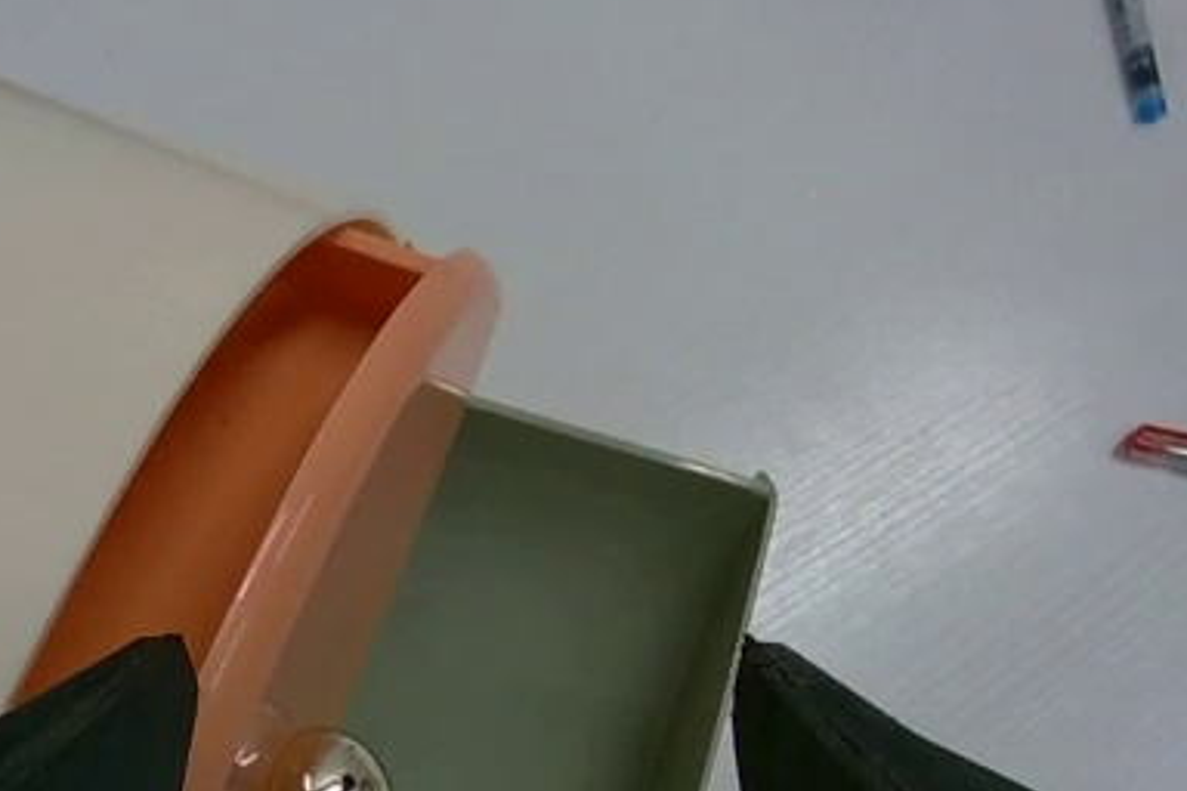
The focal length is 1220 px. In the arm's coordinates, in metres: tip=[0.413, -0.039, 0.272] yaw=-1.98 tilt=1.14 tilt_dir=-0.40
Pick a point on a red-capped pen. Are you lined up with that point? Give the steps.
Red-capped pen: pixel (1169, 449)
Where the gripper would land, going straight down: (490, 784)
Error right in the picture: about 0.242 m
Error up in the picture: about 0.115 m
Picture right, in the arm's axes = (cos(yaw), sin(yaw)) = (cos(-1.98), sin(-1.98)) = (-0.398, -0.917)
Picture up, in the arm's axes = (-sin(yaw), cos(yaw)) = (0.917, -0.398)
Move = error right * picture right + error up * picture up = 0.242 * (-0.398, -0.917) + 0.115 * (0.917, -0.398) = (0.009, -0.268) m
Target = tip + move = (0.413, -0.039) + (0.009, -0.268) = (0.422, -0.307) m
Length of the move = sqrt(0.009^2 + (-0.268)^2) = 0.268 m
Lined up (within 0.02 m)? 0.268 >= 0.02, so no
